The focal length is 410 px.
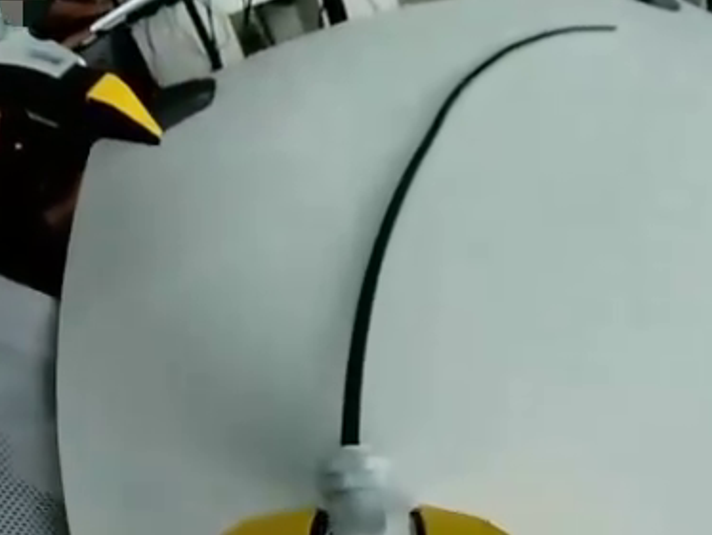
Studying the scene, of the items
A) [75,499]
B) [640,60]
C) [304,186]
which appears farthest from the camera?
[640,60]

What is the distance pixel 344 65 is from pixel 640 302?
1.070 ft

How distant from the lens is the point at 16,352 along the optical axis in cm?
19.1

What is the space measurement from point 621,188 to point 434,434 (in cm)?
17.2

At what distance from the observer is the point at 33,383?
0.620ft

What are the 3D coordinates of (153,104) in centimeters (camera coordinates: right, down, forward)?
(-20.2, -17.1, 35.0)

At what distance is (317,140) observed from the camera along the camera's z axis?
0.886 feet

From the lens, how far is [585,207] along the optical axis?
0.185 metres

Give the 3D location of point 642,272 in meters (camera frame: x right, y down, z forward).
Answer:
(0.133, -0.002, 0.154)

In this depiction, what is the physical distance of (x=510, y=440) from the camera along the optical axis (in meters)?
0.123

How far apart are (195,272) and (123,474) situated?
11.4 centimetres

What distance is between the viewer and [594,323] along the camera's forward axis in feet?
0.473

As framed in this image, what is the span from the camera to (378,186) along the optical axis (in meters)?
0.223

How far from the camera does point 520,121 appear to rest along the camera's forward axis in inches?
9.63

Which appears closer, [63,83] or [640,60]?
[63,83]

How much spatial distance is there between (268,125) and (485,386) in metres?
0.256

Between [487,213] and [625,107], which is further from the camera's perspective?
[625,107]

